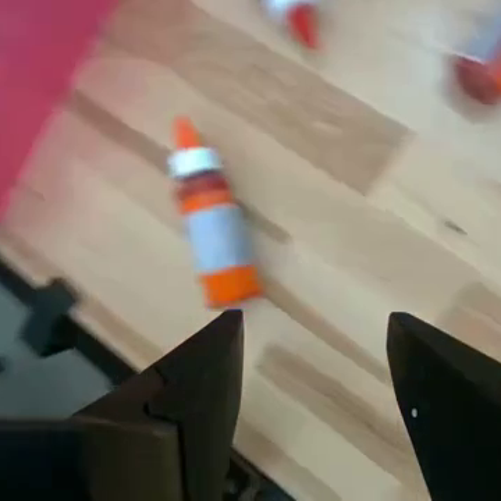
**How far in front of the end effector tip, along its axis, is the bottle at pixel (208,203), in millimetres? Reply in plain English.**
For the fingertips to be even with the bottle at pixel (208,203), the arm must advance 162 millimetres.

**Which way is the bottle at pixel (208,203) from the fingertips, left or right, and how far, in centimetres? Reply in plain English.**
In the left-right direction, the bottle at pixel (208,203) is displaced from the claw by 5.0 centimetres left.

